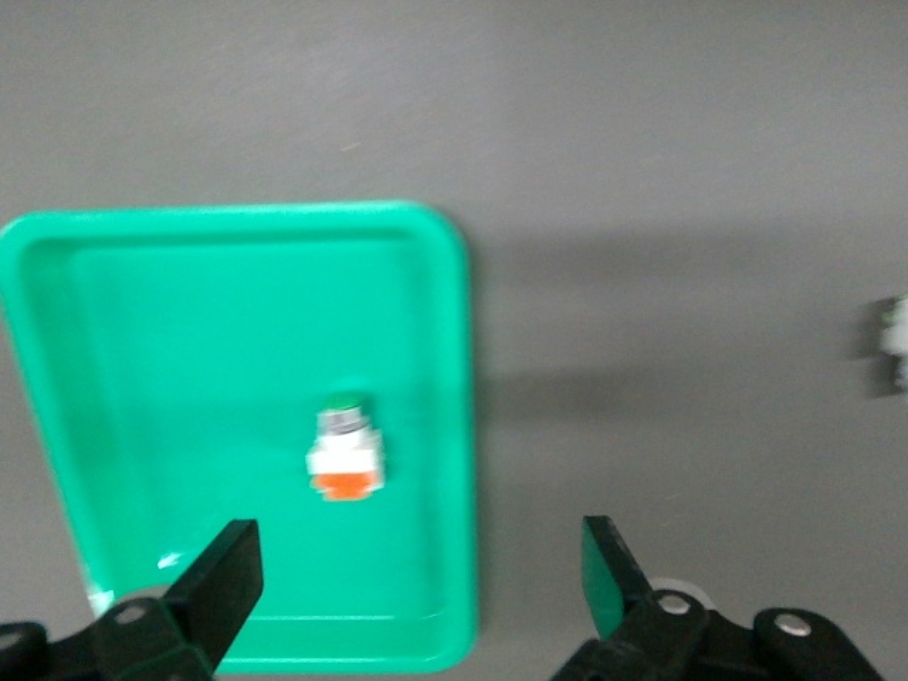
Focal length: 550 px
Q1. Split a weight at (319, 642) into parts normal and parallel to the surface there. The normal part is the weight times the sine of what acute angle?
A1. 23°.

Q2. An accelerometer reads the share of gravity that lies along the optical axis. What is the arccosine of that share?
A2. 18°.

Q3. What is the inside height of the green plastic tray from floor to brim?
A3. 2.7 centimetres.

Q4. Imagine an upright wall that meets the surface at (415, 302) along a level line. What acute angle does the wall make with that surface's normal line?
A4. 5°.

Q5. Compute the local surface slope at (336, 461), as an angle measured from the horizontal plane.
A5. 6°.

